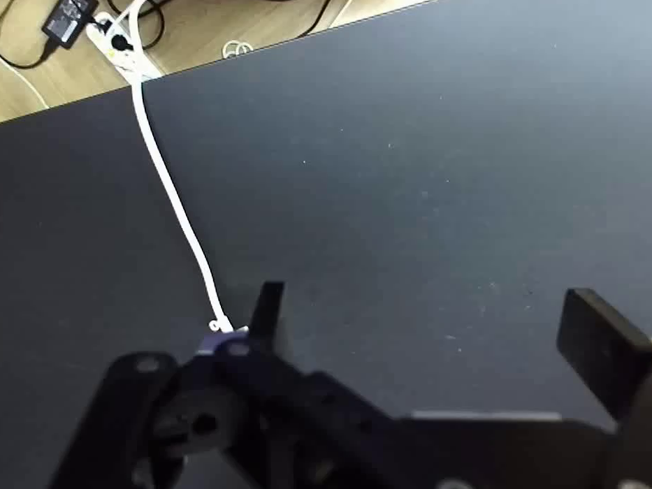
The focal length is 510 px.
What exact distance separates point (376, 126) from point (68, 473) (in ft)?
1.751

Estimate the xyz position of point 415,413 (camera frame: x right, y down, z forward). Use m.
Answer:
(0.124, 0.234, 0.709)

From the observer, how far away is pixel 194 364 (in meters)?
0.119

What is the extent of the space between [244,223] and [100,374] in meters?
0.287

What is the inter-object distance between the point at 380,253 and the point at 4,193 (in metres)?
0.443

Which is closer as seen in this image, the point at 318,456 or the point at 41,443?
the point at 318,456

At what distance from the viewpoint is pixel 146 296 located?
0.639m

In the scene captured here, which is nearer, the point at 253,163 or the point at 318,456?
the point at 318,456

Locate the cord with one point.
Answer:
[177, 202]

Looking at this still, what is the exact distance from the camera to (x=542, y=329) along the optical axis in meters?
0.673

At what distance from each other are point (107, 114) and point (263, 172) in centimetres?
18.0

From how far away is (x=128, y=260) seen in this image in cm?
62.2

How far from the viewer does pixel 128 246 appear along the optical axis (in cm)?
61.6

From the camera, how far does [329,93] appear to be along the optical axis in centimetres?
56.3

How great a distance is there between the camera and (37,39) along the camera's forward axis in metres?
1.498

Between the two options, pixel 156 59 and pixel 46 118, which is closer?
pixel 46 118

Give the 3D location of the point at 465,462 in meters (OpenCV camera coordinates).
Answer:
(0.021, 0.032, 0.076)

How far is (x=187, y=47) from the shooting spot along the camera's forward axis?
4.982 ft
